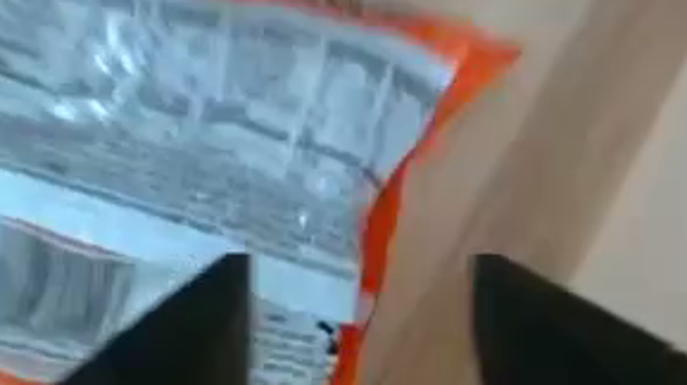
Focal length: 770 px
Q: Camera-to-orange-edged noodle packet at pixel column 120, row 174 range?
A. 7.7 centimeters B. 16.7 centimeters
A: B
Q: For this image, determine the depth of the spot at pixel column 148, row 105.
A. 10.9 centimeters B. 7.0 centimeters C. 17.0 centimeters
A: C
Q: depth of the spot at pixel column 169, row 179
A. 27.7 centimeters B. 45.6 centimeters C. 75.0 centimeters D. 16.9 centimeters
A: D
